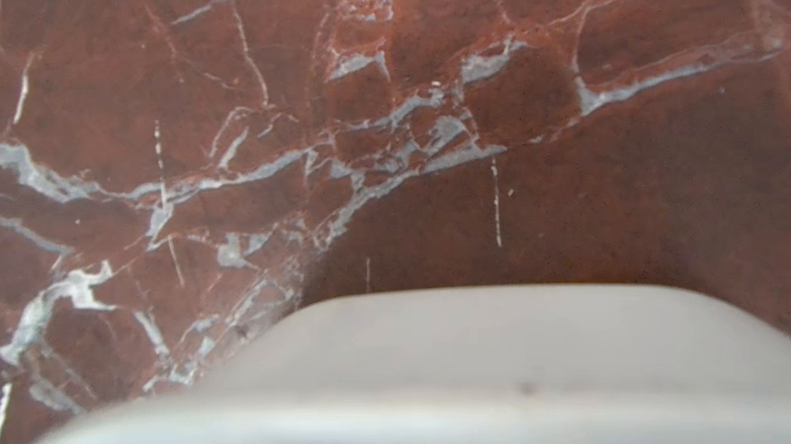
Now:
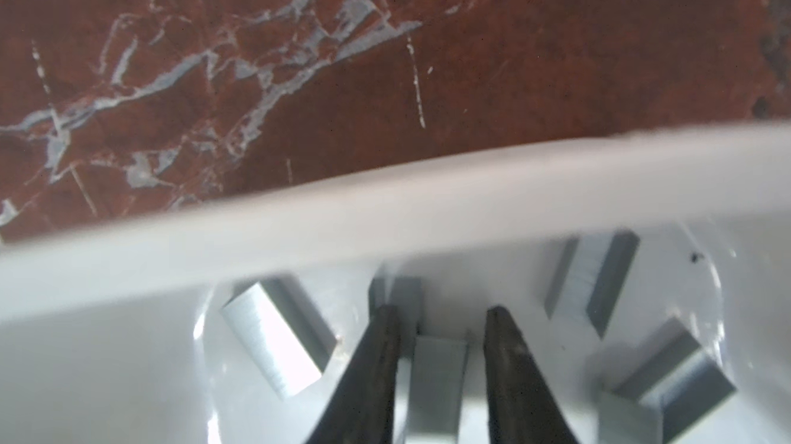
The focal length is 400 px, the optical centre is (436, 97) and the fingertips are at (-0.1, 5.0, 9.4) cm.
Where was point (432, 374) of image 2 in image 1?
out of view
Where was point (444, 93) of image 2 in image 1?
[522, 216]
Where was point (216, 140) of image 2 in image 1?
[304, 231]
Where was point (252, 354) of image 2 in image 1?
out of view
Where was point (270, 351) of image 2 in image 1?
out of view
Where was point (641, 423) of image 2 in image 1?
out of view
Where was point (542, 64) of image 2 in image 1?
[618, 201]
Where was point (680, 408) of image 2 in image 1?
out of view
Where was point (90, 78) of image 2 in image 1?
[200, 159]
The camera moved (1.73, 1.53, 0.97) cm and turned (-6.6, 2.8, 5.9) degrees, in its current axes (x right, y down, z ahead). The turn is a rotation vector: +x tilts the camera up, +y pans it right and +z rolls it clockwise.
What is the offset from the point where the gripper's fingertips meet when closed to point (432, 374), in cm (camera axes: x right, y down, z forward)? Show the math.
Match in image 1: out of view, so can't triangulate
Depth ≈ 9.2 cm
Right of the camera ≈ -0.1 cm
Down from the camera ≈ 6.0 cm
Offset = (right, down, depth) - fingertips = (-0.1, 6.0, 9.2) - (-0.1, 5.0, 9.4) = (0.0, 1.0, -0.2) cm
Would closing now pinch that exact spot? yes
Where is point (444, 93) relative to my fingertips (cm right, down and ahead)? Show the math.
Match in image 1: (522, 216)
Lens distortion: small
Corrected for the turn = (522, 216) rotated by (6.6, -2.8, -5.9) degrees = (509, 158)
Parallax in x = 509 - 444 = 65 px
Pixels from centre = 509 - 436 = 73 px
Depth = (focal length × move right - pixels from centre × move ahead) / parallax = (400 × 1.73 - 73 × 0.97) / 65 = (692 - 70.81) / 65 = 621.19 / 65 = 9.6 cm
Right of the camera = (x - centre x) × depth / focal length = (444 - 436) × 9.6 / 400 = 0.2 cm
Down from the camera = (y - centre y) × depth / focal length = (93 - 97) × 9.6 / 400 = -0.1 cm
Offset = (right, down, depth) - fingertips = (0.2, -0.1, 9.6) - (-0.1, 5.0, 9.4) = (0.3, -5.1, 0.2) cm
Would closing now pinch that exact spot? no
